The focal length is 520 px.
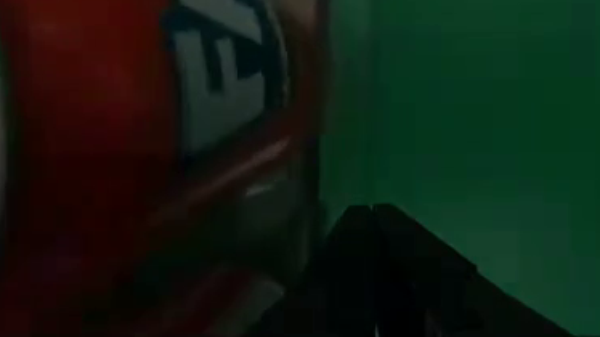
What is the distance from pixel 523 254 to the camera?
164 mm

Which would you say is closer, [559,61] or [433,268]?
[433,268]

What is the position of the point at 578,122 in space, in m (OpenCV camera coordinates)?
(0.085, -0.014, 0.154)

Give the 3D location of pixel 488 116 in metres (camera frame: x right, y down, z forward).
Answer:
(0.059, -0.016, 0.160)

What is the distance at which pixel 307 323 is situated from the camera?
2.43 inches

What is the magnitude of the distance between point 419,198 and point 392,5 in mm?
62

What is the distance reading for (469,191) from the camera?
165mm

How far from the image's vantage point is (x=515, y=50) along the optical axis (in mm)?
154

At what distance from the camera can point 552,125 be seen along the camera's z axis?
6.13 inches

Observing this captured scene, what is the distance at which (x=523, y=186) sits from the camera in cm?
16.1

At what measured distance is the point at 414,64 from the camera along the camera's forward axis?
0.531 feet

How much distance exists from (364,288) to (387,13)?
0.113 m

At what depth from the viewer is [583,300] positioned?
163 millimetres

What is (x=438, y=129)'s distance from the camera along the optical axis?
16.4 cm

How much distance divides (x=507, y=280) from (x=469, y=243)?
0.056 ft

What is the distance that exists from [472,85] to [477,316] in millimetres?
112

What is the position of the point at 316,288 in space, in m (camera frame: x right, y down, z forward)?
(0.002, 0.016, 0.070)

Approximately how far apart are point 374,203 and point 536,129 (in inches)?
2.18

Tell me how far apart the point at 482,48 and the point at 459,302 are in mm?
112

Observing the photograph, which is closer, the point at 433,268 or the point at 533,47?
the point at 433,268
